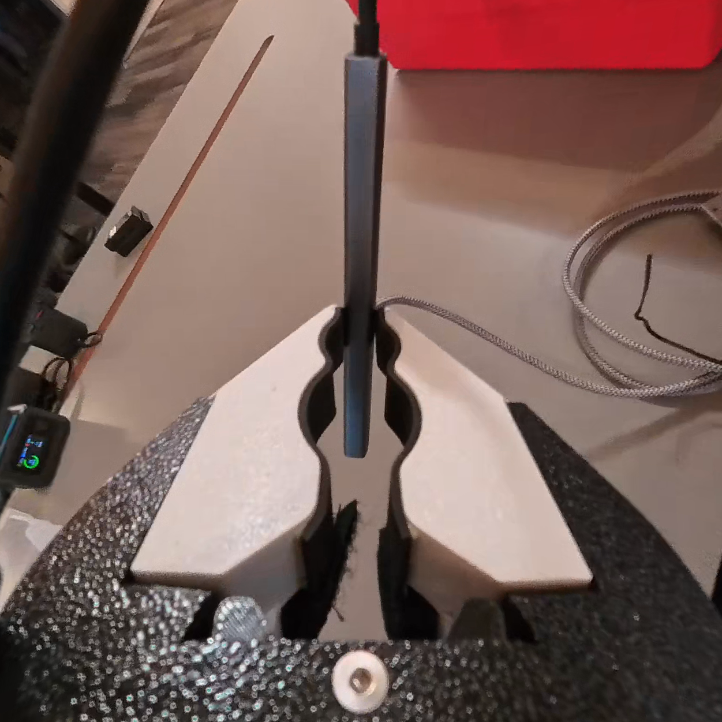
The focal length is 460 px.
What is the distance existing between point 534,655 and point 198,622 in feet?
0.13

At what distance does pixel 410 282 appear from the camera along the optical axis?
0.33m

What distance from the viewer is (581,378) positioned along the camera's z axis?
24.4 centimetres

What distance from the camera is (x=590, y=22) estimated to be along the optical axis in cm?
28.5

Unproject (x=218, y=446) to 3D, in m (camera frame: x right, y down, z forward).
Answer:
(-0.026, 0.016, 0.084)

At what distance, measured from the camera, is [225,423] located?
89mm

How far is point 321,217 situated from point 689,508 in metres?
0.34

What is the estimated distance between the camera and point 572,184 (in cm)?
29.4

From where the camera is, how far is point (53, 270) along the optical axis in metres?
2.19

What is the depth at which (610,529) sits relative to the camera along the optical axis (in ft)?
0.23

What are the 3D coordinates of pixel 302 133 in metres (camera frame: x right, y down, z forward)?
(-0.062, -0.241, 0.489)

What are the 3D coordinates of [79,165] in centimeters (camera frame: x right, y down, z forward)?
(-2.9, -2.0, 4.7)

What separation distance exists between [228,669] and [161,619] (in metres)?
0.01

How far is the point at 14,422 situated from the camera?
453mm

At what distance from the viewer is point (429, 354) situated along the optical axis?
11.0 cm
